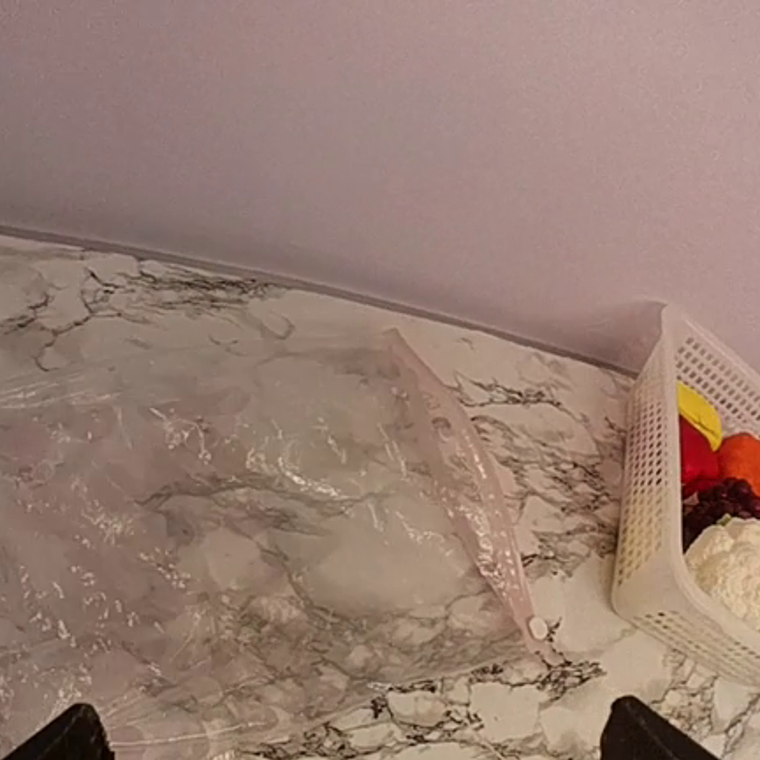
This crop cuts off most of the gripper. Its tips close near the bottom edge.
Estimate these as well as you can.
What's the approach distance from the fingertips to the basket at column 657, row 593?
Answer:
23.0 centimeters
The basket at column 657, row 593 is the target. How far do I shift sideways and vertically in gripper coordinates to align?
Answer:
Right by 21.7 centimeters / down by 17.2 centimeters
